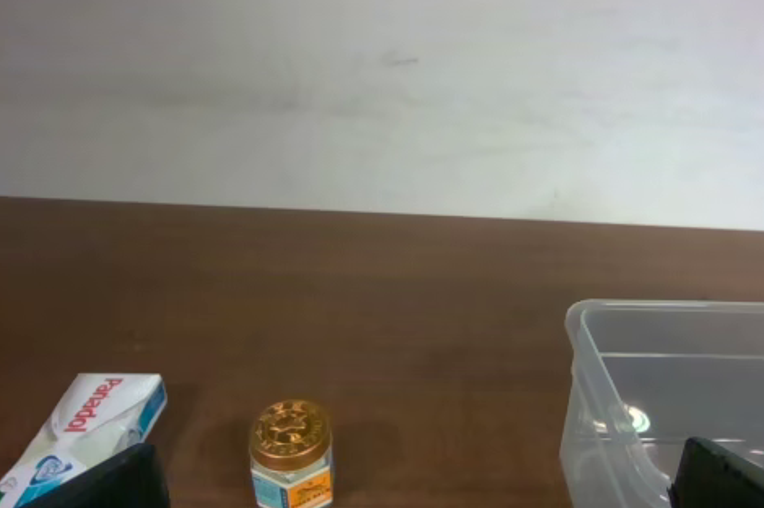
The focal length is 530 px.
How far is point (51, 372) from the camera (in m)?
0.363
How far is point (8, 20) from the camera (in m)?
0.540
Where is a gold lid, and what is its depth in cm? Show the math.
Position in the image: (291, 426)
Edge pixels: (251, 435), (330, 435)
Apparent span = 330 − 251 = 79 px
Physical span ≈ 3.9 cm
Distance from the camera = focal length × physical span ÷ apparent span = 530 × 3.9 ÷ 79 = 26.2 cm
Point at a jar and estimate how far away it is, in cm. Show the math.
Position in the image: (291, 461)
Edge pixels: (252, 460), (332, 460)
Apparent span = 332 − 252 = 80 px
Physical span ≈ 3.8 cm
Distance from the camera = focal length × physical span ÷ apparent span = 530 × 3.8 ÷ 80 = 25.2 cm
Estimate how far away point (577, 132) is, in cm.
58.3
